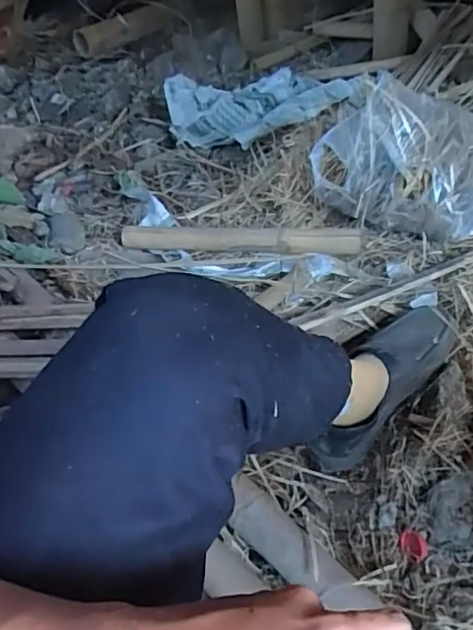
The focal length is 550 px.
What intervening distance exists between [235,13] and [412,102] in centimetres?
139.4

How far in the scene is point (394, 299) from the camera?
836 mm

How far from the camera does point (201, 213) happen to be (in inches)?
43.31

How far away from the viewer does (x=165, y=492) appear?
298 millimetres

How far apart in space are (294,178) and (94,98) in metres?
0.884

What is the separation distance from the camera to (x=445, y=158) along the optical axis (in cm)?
89.0

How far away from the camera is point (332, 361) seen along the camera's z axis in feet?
1.723

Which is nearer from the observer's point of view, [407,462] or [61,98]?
[407,462]

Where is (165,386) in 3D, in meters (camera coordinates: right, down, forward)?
(-0.039, 0.040, 0.305)

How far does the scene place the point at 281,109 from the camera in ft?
4.259

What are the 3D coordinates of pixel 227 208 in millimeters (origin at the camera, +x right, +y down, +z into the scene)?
(-18, -211, 1093)

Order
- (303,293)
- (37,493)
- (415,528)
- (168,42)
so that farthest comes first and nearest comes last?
(168,42) > (303,293) > (415,528) > (37,493)

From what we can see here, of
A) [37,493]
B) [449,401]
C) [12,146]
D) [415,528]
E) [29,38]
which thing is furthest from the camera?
[29,38]

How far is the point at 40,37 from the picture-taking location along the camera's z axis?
2206 millimetres

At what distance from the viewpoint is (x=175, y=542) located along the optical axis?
0.305m

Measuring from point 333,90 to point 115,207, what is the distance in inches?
24.68

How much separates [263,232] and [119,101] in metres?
0.876

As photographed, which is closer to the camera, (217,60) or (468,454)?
(468,454)

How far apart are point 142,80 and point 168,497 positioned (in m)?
1.636

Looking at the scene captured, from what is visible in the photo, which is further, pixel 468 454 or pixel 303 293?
pixel 303 293

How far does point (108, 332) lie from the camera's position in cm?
31.7

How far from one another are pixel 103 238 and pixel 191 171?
0.936 feet

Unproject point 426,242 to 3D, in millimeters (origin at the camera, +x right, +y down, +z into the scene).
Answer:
(312, -120, 902)
